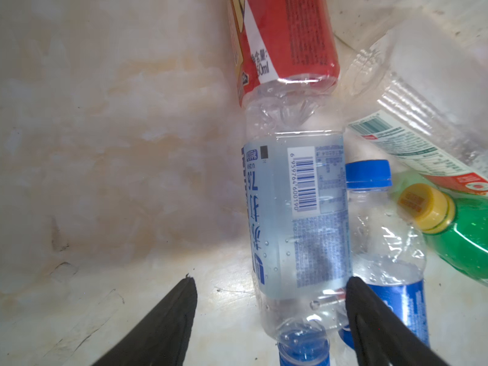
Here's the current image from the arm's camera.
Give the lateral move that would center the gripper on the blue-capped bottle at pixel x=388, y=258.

Something like 7.1 centimeters right.

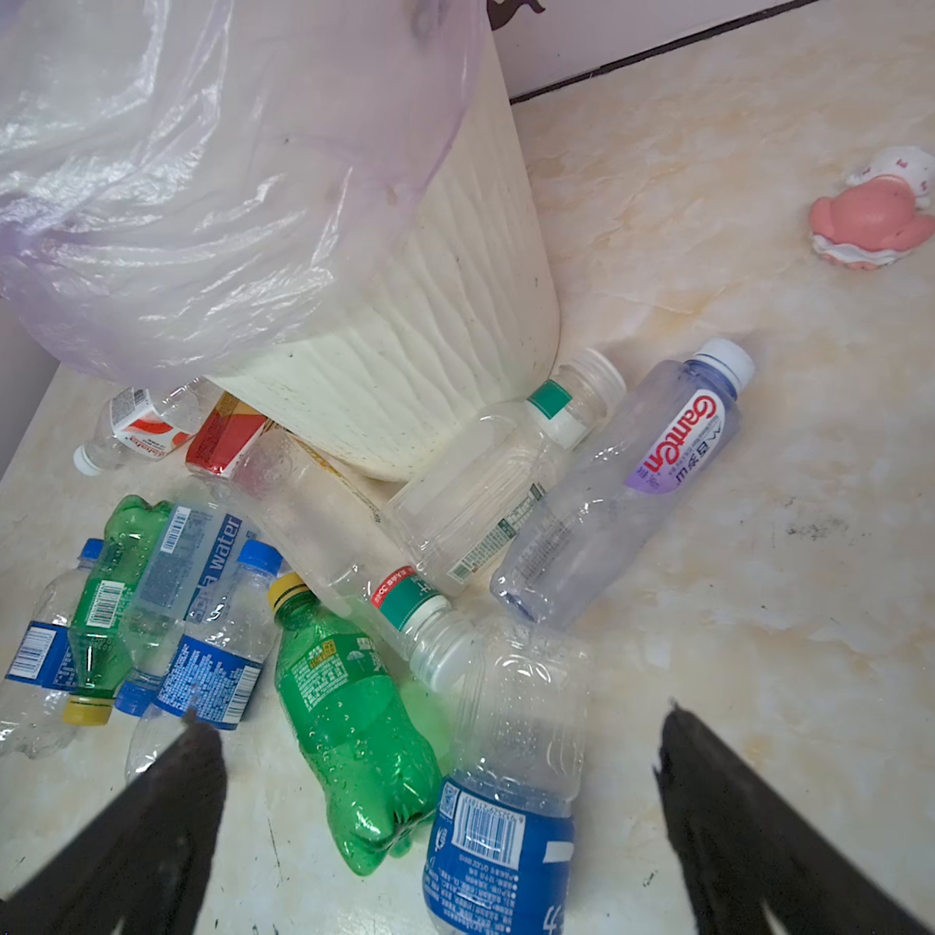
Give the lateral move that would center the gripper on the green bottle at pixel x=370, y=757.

Something like 4.0 centimeters left.

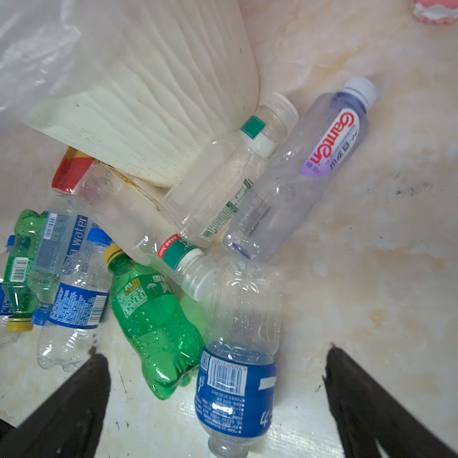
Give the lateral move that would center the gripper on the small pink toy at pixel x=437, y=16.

Something like 20.3 centimeters right.

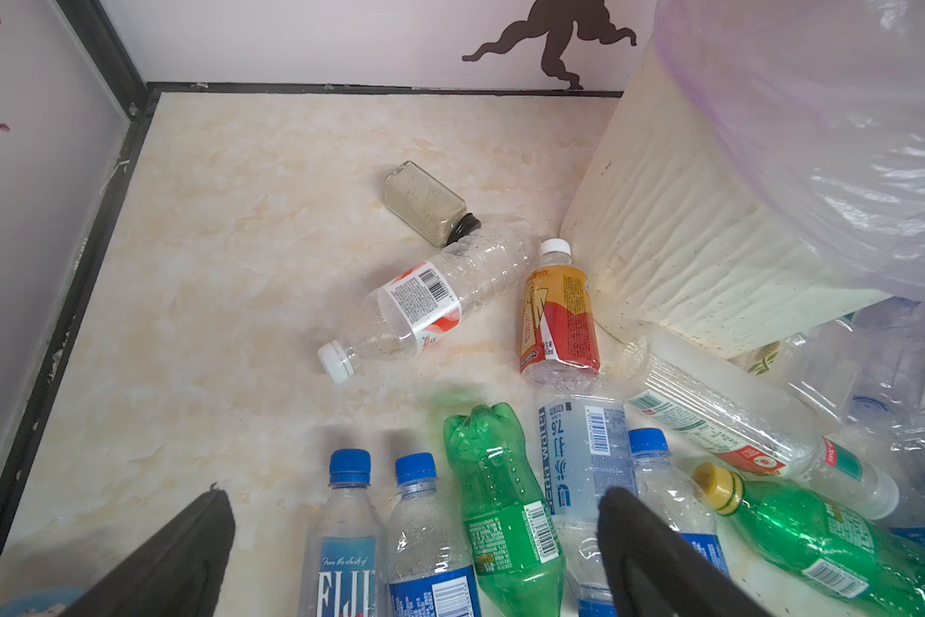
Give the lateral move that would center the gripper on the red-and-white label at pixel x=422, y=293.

Something like 1.1 centimeters right.

